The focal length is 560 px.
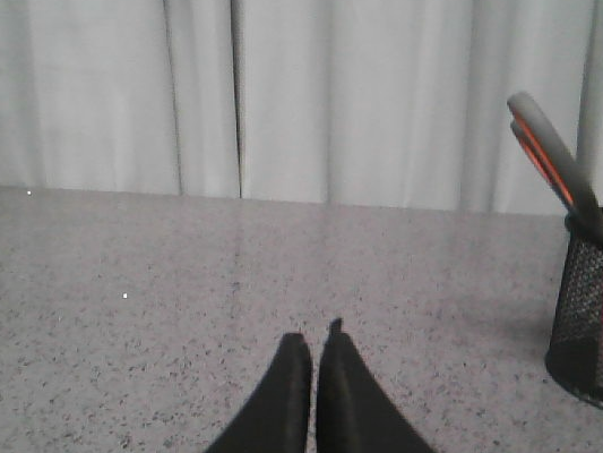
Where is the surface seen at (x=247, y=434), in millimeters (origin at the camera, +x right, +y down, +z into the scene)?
(-7, 28, 76)

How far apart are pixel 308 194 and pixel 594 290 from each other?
0.405 m

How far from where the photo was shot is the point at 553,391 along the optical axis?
31.8 cm

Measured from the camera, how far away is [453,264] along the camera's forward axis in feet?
1.634

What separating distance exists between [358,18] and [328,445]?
612 millimetres

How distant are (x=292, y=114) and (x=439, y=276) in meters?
0.266

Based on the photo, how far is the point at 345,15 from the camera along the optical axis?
2.087ft

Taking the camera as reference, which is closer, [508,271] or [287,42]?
[508,271]

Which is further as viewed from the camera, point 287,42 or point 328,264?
point 287,42

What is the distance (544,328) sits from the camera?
1.282 feet

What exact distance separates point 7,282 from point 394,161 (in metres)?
0.422

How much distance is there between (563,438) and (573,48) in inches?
18.90

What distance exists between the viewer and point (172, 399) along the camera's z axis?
0.993 ft

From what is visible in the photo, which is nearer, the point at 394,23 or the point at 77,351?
the point at 77,351

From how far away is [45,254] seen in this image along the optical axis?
483 mm

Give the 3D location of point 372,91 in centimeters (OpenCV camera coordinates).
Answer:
(8.4, -15.9, 65.1)

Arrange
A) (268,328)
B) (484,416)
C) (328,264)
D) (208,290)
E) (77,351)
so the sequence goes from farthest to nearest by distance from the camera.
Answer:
(328,264) → (208,290) → (268,328) → (77,351) → (484,416)

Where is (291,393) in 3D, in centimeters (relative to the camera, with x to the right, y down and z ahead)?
(-0.2, 2.6, 8.7)

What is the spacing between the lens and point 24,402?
29.7 centimetres

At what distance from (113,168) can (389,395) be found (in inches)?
18.74

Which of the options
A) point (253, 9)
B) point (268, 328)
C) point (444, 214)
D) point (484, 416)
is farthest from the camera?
point (444, 214)

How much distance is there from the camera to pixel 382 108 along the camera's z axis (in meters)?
0.652

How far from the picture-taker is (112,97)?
0.643 m
